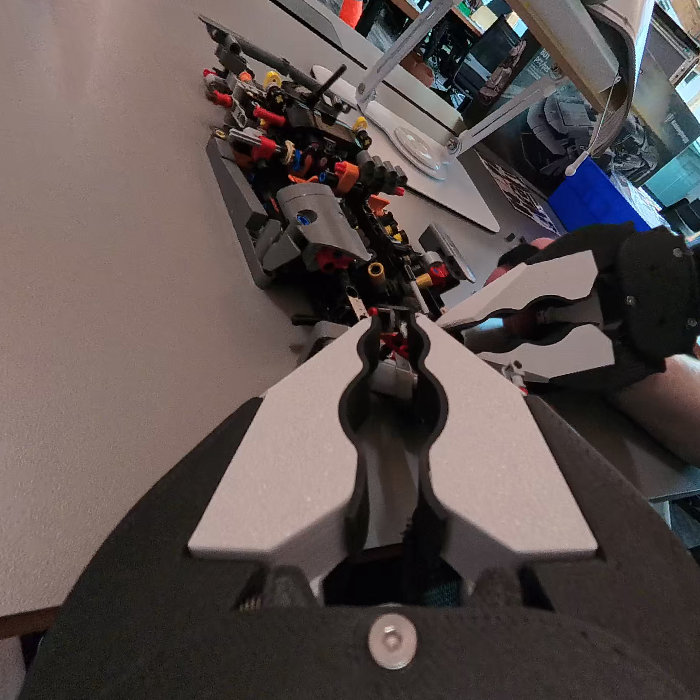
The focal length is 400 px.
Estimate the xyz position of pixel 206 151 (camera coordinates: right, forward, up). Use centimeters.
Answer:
(-7.5, 23.2, 10.7)

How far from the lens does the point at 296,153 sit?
21.3 cm

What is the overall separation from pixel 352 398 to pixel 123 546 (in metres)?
0.051

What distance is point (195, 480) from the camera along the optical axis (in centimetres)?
7.8

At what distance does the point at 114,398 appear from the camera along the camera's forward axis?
0.132 m

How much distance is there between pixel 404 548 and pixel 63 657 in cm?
12.2

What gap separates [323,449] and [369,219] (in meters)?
0.159

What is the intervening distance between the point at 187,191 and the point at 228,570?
192 mm

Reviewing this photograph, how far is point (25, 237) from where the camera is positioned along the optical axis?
150 millimetres

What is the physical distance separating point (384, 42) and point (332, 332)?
16.199 feet

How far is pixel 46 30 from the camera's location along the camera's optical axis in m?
0.223

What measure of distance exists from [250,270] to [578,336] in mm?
172

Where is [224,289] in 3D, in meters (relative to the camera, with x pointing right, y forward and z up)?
(-0.053, 0.183, 0.026)

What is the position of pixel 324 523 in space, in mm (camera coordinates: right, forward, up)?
(-4, 67, -29)

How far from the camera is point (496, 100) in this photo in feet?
2.292

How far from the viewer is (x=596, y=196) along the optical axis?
686 mm

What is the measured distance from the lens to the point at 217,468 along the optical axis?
8.0 centimetres

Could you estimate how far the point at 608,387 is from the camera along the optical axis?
206 mm
